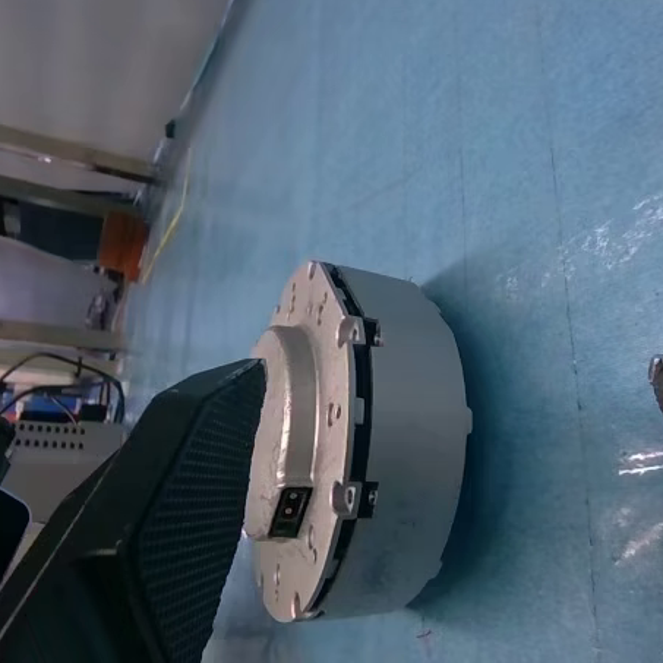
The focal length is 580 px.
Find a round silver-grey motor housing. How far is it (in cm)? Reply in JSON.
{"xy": [366, 420], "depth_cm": 12.6}
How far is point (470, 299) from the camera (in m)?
0.165
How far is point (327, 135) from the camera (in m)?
0.293
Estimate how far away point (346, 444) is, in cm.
12.2
